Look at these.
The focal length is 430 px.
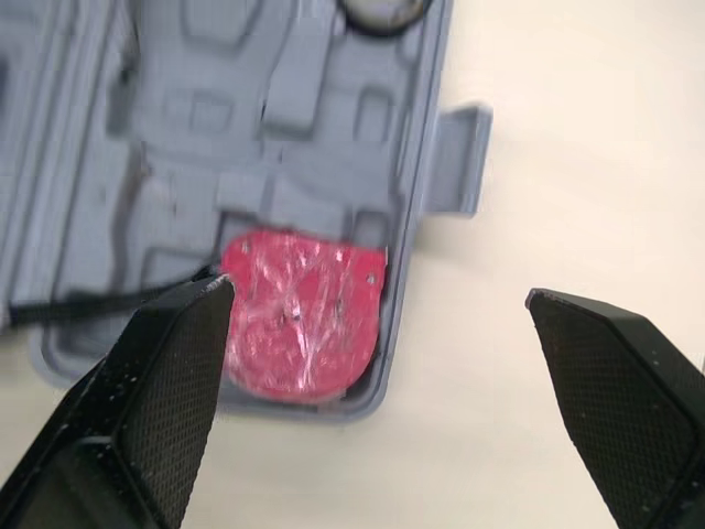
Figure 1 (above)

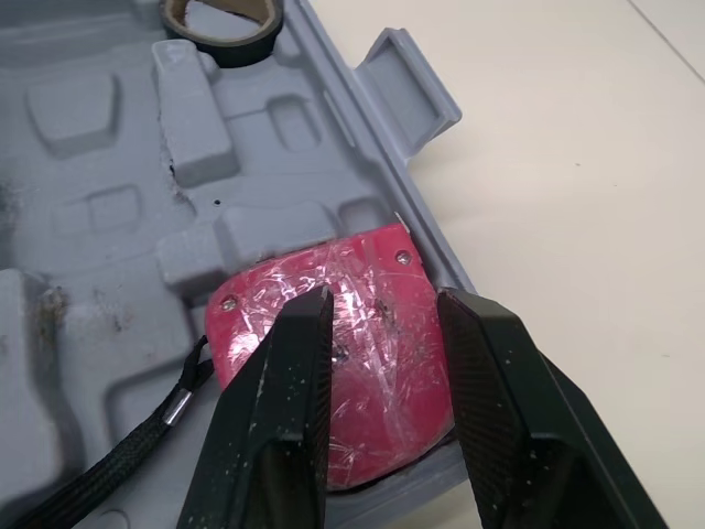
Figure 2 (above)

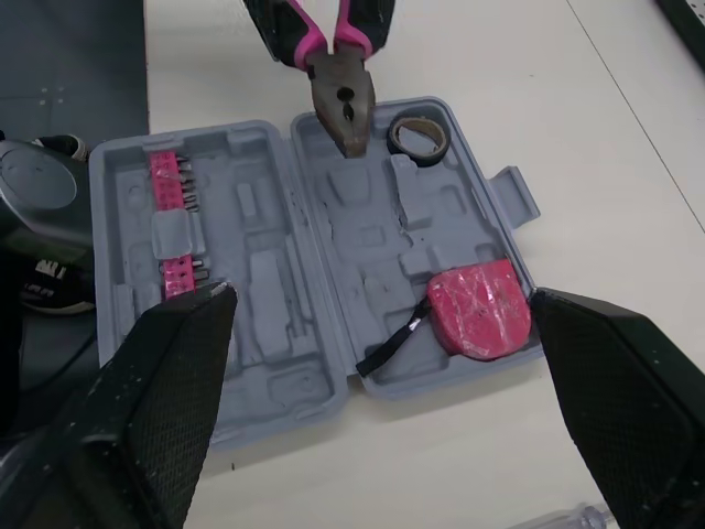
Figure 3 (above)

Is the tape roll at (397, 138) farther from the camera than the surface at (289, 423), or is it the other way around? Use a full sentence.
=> Given the tape roll at (397, 138) and the surface at (289, 423), the farther one from the lens is the tape roll at (397, 138).
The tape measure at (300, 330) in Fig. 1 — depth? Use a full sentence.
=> Looking through the camera, the tape measure at (300, 330) in Fig. 1 is about 14.9 centimeters away.
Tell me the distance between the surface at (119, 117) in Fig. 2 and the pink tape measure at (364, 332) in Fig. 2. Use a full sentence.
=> Measured point to point, the surface at (119, 117) in Fig. 2 and the pink tape measure at (364, 332) in Fig. 2 are 11.0 centimeters apart.
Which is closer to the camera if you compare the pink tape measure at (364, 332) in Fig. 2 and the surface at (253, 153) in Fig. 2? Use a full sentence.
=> Comparing how far the pink tape measure at (364, 332) in Fig. 2 and the surface at (253, 153) in Fig. 2 are from the camera, the nearer is the pink tape measure at (364, 332) in Fig. 2.
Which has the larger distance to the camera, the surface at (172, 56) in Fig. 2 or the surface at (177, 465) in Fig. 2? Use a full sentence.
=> Between the surface at (172, 56) in Fig. 2 and the surface at (177, 465) in Fig. 2, the more distant from the lens is the surface at (172, 56) in Fig. 2.
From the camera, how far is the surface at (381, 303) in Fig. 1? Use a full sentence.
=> Along the camera's viewing axis, the surface at (381, 303) in Fig. 1 is 16.2 centimeters out.
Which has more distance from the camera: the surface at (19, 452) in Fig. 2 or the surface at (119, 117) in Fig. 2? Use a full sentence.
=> Checking the surface at (119, 117) in Fig. 2 against the surface at (19, 452) in Fig. 2, the farther from the camera turns out to be the surface at (119, 117) in Fig. 2.
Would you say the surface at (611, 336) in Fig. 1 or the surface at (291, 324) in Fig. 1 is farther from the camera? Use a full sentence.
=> Between the surface at (611, 336) in Fig. 1 and the surface at (291, 324) in Fig. 1, the object deeper in the scene is the surface at (291, 324) in Fig. 1.
